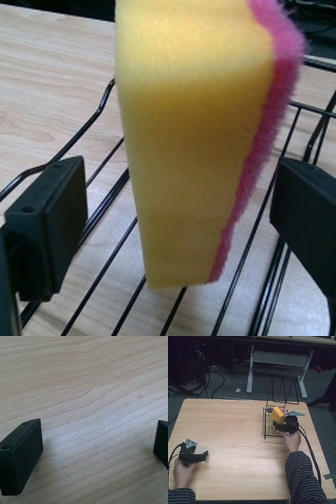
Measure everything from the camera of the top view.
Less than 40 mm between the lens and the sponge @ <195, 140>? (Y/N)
N.
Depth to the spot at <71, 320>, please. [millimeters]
I'd estimate 154 mm.
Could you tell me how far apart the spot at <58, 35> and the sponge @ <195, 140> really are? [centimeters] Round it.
It comes to 33 cm.
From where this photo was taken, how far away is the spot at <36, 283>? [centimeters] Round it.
The camera is 7 cm from the spot at <36, 283>.
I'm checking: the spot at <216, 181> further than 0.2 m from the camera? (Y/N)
N.
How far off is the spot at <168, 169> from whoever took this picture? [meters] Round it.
About 0.07 m.
